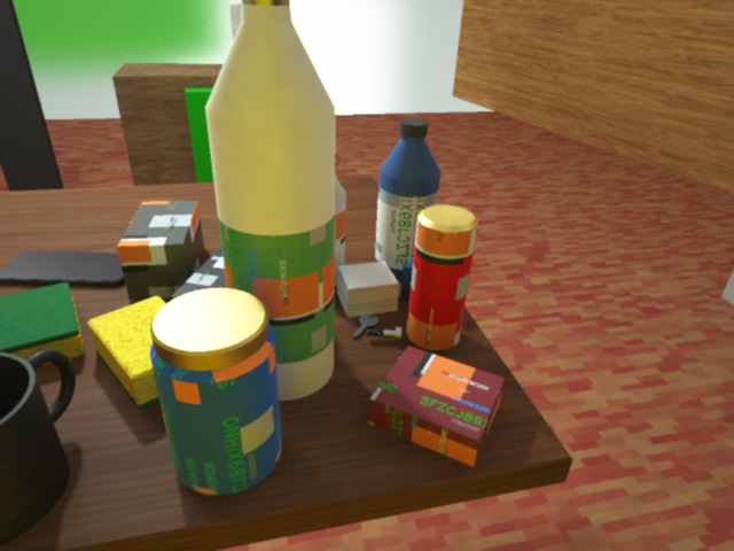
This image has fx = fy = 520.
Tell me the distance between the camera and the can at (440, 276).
0.45 m
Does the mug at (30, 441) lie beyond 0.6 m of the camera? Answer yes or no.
no
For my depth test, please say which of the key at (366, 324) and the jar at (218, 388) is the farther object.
the key
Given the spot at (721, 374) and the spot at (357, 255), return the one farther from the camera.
the spot at (721, 374)
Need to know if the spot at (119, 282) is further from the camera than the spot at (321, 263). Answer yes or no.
yes
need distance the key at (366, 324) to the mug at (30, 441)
0.30 m
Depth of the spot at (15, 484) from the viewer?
0.31 m
